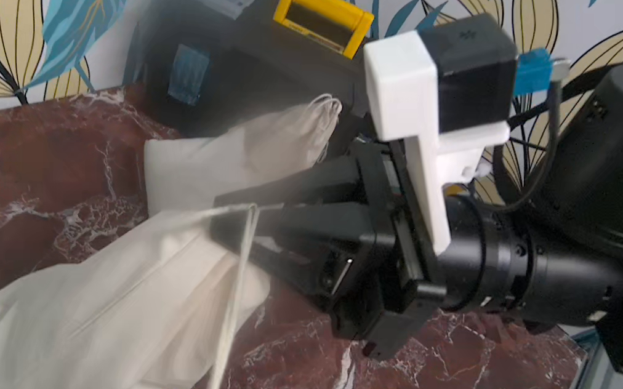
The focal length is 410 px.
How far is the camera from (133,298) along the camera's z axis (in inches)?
8.58

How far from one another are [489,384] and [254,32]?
19.88 inches

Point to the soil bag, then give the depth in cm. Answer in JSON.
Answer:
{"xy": [114, 313], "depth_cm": 22.0}

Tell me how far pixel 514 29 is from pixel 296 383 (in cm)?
55.6

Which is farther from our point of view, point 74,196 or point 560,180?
point 74,196

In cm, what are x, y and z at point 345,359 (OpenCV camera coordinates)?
(3.2, 17.9, 50.6)

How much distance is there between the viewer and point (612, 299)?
25.9cm

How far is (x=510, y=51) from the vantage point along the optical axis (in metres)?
0.163

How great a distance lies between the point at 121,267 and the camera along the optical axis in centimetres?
22.3

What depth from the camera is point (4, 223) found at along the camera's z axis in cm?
39.4

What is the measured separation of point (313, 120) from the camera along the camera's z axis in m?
0.508

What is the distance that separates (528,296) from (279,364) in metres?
0.288

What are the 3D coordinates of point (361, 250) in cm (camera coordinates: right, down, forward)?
(2.0, 2.5, 20.8)

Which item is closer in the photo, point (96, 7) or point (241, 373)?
point (241, 373)

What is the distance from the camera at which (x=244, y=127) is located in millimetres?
533

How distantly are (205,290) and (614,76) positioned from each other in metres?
0.209

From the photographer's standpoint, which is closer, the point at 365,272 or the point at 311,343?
the point at 365,272

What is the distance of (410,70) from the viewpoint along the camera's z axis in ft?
0.534
